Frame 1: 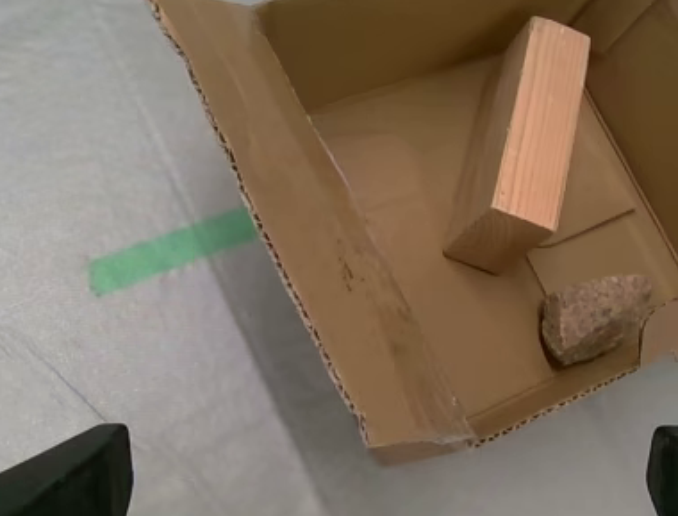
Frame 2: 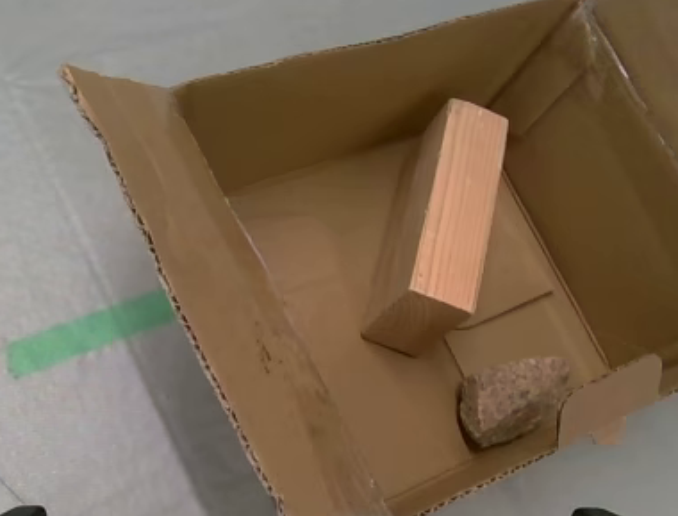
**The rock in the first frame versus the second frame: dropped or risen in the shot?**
Risen.

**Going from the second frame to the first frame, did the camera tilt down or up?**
Down.

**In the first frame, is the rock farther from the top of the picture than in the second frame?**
No.

